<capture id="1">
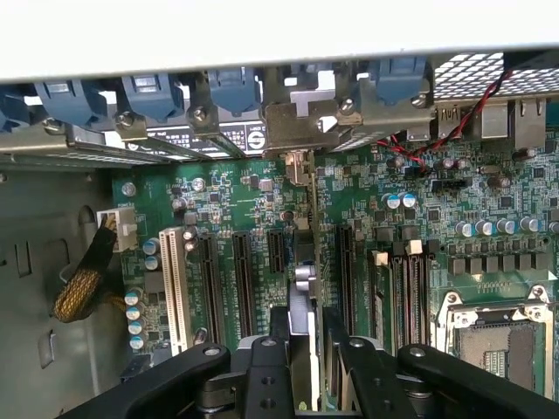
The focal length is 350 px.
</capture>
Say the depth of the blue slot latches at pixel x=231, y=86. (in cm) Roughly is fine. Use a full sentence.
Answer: The blue slot latches at pixel x=231, y=86 have a depth from the camera of 8 cm.
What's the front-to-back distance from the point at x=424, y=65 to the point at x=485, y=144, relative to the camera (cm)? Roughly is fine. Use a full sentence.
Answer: The point at x=485, y=144 is farther from the camera than the point at x=424, y=65 by 13 cm.
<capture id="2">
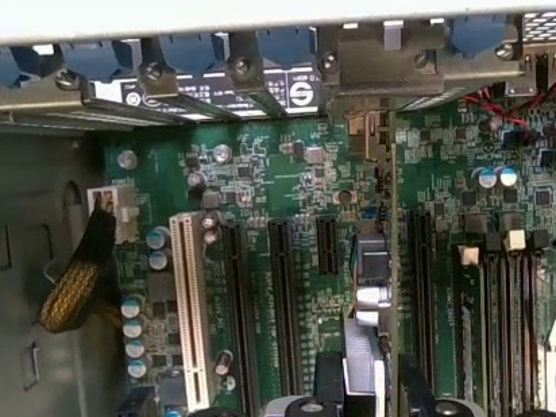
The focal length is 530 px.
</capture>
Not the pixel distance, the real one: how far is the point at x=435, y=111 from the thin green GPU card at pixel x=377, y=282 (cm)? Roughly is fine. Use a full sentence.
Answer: The vector from the point at x=435, y=111 to the thin green GPU card at pixel x=377, y=282 has a length of 11 cm.
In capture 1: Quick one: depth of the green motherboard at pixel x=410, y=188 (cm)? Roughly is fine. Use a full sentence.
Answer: The distance from the camera to the green motherboard at pixel x=410, y=188 is 21 cm.
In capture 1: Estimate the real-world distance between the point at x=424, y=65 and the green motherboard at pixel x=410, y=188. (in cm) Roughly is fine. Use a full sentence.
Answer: The Euclidean distance from the point at x=424, y=65 to the green motherboard at pixel x=410, y=188 measures 14 cm.
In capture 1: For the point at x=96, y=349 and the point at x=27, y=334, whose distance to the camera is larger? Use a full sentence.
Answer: When the point at x=96, y=349 and the point at x=27, y=334 are compared by camera distance, the farther is the point at x=96, y=349.
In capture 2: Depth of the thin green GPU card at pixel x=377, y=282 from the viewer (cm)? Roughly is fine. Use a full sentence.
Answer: The z-distance from the camera to the thin green GPU card at pixel x=377, y=282 is 14 cm.
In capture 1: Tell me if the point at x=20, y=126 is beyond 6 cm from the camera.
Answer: Yes
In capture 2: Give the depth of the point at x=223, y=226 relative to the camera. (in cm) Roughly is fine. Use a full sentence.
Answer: Looking through the camera, the point at x=223, y=226 is about 23 cm away.
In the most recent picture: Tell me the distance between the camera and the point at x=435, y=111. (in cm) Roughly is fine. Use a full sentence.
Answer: The point at x=435, y=111 appears at a camera distance of 23 cm.
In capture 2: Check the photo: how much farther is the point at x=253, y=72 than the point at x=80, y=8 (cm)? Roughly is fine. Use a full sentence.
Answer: The distance from the camera to the point at x=253, y=72 minus the distance to the point at x=80, y=8 comes out to 4 cm.
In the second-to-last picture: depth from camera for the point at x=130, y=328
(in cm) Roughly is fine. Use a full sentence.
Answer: The camera sees the point at x=130, y=328 at a depth of 21 cm.
